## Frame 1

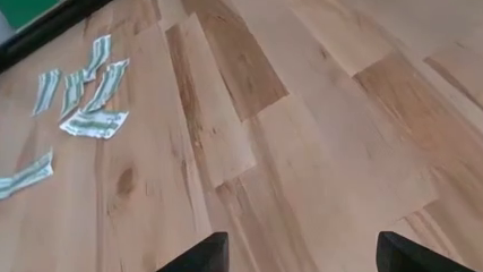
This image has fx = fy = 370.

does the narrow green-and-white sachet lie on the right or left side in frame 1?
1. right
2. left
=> 2
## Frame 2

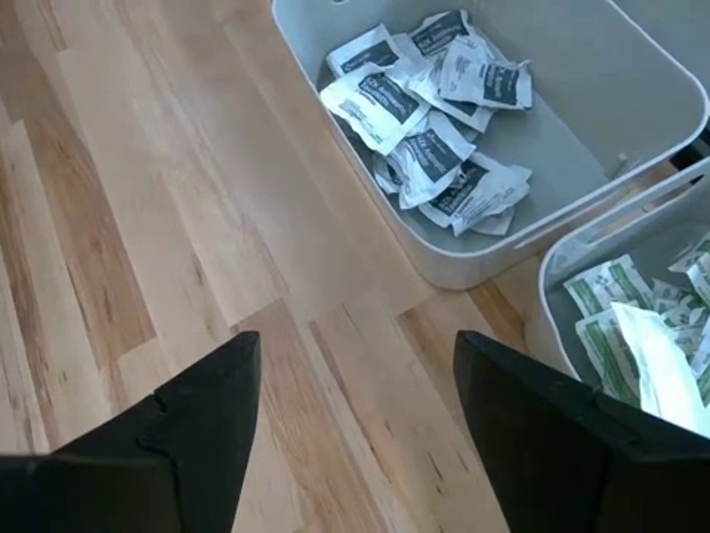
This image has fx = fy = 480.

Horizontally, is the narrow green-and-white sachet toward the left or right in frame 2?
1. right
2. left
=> 1
